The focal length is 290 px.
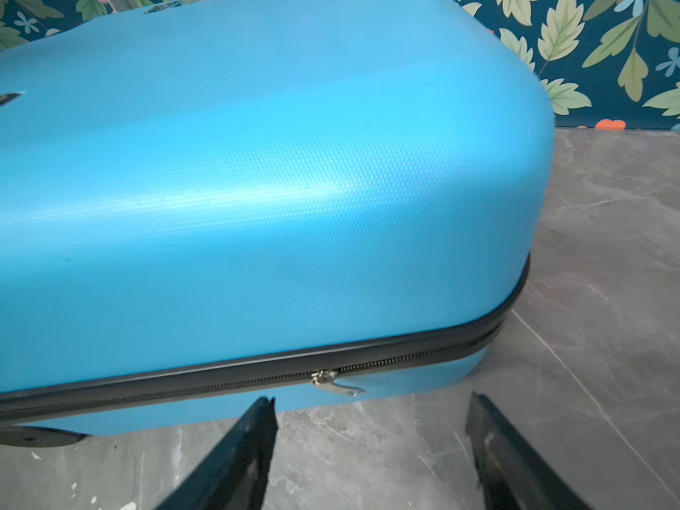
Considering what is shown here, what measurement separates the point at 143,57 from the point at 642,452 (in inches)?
13.98

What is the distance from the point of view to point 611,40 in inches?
11.51

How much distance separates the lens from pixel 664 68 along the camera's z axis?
284mm

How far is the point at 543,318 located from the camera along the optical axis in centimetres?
22.3

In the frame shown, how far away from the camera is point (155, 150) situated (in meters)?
0.102

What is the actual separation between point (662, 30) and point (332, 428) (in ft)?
1.647

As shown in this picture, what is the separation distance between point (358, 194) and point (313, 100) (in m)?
0.036

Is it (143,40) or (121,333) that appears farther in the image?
(143,40)

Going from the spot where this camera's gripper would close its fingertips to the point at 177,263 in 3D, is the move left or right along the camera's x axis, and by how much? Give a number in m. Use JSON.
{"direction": "left", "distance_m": 0.064}

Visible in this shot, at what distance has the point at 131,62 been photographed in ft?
0.505

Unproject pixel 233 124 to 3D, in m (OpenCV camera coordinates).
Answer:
(-0.035, -0.042, 0.100)

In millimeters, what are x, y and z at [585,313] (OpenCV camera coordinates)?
(200, 45, 215)

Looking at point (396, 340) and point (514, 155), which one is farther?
point (396, 340)

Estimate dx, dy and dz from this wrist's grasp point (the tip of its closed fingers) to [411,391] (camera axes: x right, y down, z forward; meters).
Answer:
(0.046, 0.048, 0.119)

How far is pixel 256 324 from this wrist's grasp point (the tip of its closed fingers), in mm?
56

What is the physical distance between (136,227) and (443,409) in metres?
0.214

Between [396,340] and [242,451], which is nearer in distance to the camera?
[242,451]

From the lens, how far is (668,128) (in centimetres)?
31.6

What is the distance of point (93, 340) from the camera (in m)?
0.129

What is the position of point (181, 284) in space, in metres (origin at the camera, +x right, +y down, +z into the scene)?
(-0.056, 0.010, 0.110)

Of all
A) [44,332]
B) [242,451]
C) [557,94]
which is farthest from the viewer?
[557,94]

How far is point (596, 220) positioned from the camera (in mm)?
259

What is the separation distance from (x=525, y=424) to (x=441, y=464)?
0.063 meters

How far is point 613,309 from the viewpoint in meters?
0.210

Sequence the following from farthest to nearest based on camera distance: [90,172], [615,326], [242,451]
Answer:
[615,326] → [90,172] → [242,451]

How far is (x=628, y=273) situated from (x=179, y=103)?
0.333 meters

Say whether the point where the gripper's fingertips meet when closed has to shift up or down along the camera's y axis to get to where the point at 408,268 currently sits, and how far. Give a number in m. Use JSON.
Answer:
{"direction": "up", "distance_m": 0.043}
